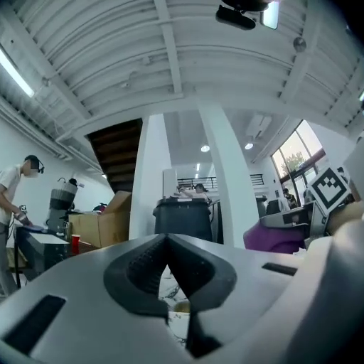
Q1. Tell me whether the spot at (138,166) is closer to the camera than the spot at (151,176). Answer yes or no.
A1. yes

Q2. How far does the spot at (103,106) lie from the point of view of this shot? Answer in a sentence.
A2. It's 1.41m away.

Q3. What's the camera's distance to the spot at (156,233)? Answer in a sentence.
A3. The depth is 0.94m.

Q4. Camera-to-spot at (191,97) range? Tell me briefly.
A4. About 1.35m.

Q5. Tell me by how much the spot at (216,231) is farther from the camera than the spot at (210,250). Tell me briefly.
A5. Estimated 1.14m.

Q6. Kindly provide the distance between the spot at (103,106) and the spot at (216,231). Answer in a sentence.
A6. They're about 2.70m apart.

Q7. how far is the spot at (151,176) from the spot at (156,233) in real life
Tell me briefly.
A7. Around 0.78m.

